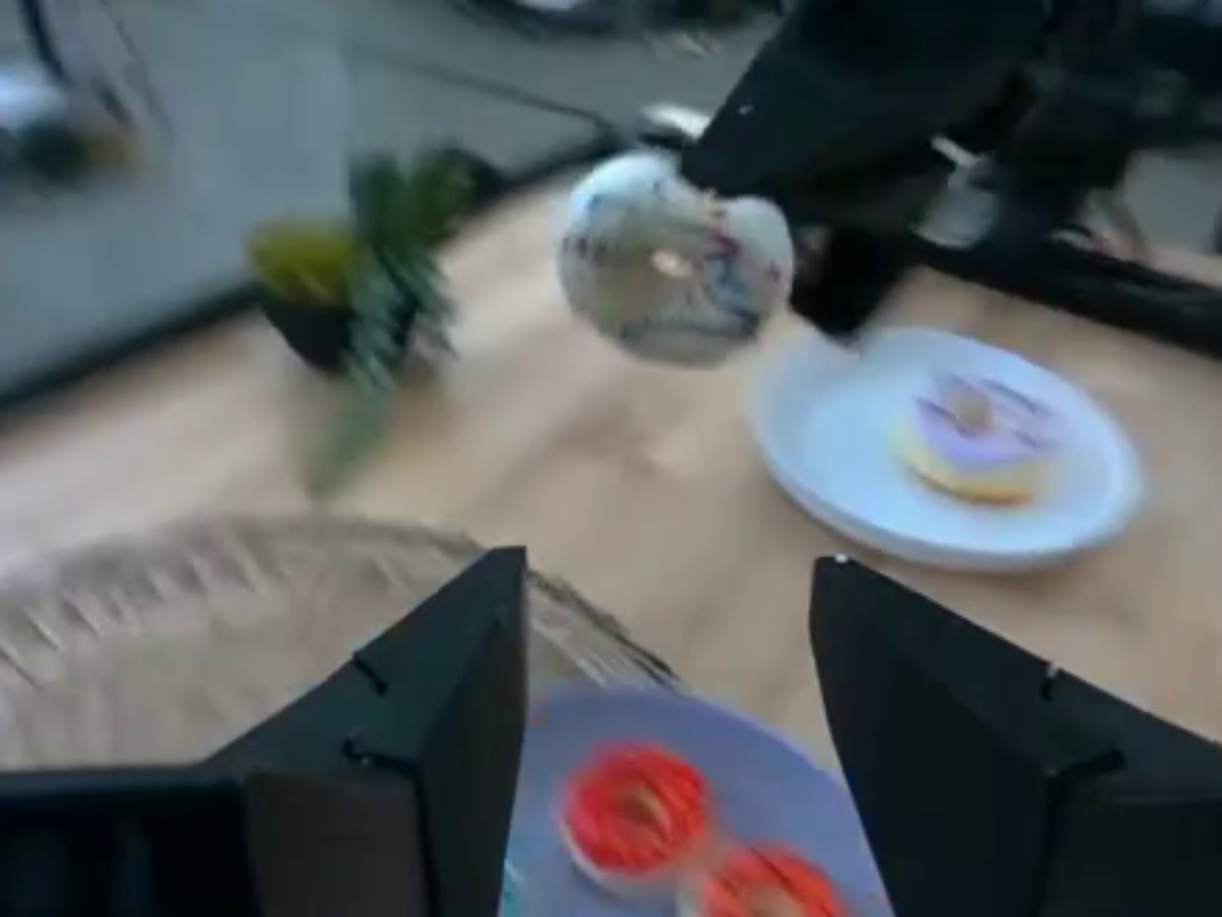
Making a collage where they overlap and the real depth order is kept, which of the pale iced donut at (x=677, y=259) or the tiny orange donut at (x=638, y=796) goes behind?
The tiny orange donut.
Is the white plate at (x=835, y=394) more or less of a hazard to an arm working on the left side of the view than to one on the right?
Less.
If this photo were flipped vertically, which side would the white plate at (x=835, y=394) be on, right or left?
Right.
In a top-to-bottom list of what's in the photo, would the pale iced donut at (x=677, y=259) be placed after the tiny orange donut at (x=638, y=796)?
No.
For a time-of-flight sensor at the lens, would the tiny orange donut at (x=638, y=796) or the pale iced donut at (x=677, y=259) return its echo later? Answer the pale iced donut at (x=677, y=259) or the tiny orange donut at (x=638, y=796).
The tiny orange donut.
